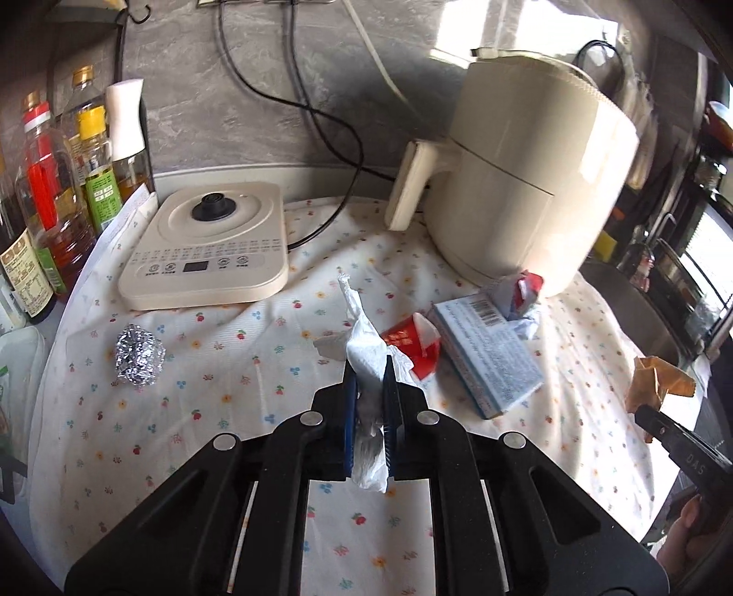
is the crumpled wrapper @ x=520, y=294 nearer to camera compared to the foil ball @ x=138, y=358 No.
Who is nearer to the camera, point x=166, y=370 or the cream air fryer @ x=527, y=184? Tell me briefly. Point x=166, y=370.
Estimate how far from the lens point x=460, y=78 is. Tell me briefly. The camera is 32 cm from point x=460, y=78.
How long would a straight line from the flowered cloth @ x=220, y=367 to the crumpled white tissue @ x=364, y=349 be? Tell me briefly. About 13 cm apart.
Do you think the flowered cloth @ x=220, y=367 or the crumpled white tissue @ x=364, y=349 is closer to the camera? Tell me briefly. That's the crumpled white tissue.
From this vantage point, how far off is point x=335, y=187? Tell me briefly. It's roughly 40 cm from the lens.
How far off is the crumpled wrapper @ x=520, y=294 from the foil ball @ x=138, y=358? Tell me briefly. That's roughly 30 cm.
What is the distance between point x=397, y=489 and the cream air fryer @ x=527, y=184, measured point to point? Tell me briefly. The distance is about 26 cm.
